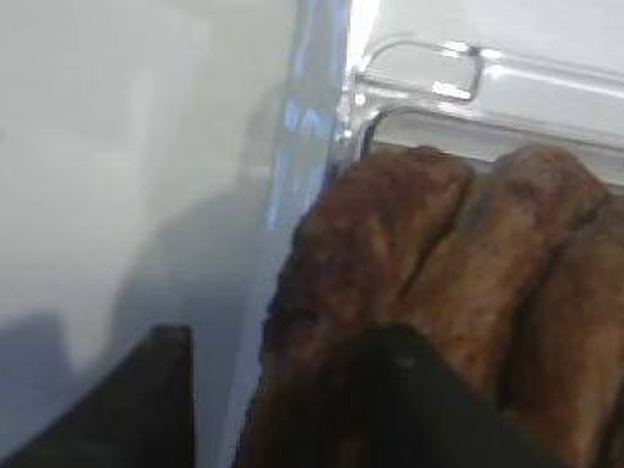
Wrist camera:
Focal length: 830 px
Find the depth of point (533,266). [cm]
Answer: ~13.6 centimeters.
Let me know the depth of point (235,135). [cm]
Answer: ~18.3 centimeters.
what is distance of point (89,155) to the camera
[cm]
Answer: ~17.8 centimeters.
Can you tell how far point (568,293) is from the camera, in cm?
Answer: ~13.6 centimeters.
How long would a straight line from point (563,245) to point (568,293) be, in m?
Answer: ~0.009 meters.
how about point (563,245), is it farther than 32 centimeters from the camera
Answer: No.
